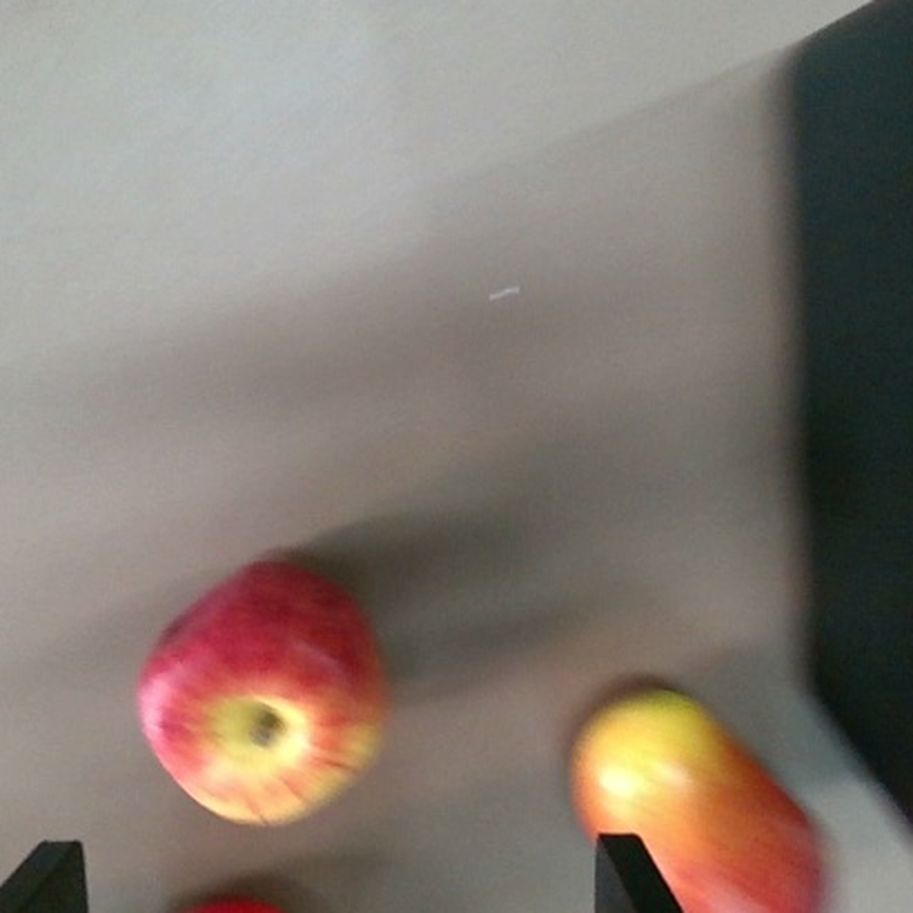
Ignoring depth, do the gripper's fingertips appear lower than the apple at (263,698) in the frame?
Yes.

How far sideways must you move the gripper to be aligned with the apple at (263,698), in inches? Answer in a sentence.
Measured sideways from the fingers, the position of the apple at (263,698) is 1.1 in to the left.

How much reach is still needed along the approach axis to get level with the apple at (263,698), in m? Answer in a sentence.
Ignoring sideways offset, the apple at (263,698) is ahead of the fingertips along the approach axis by 0.072 m.

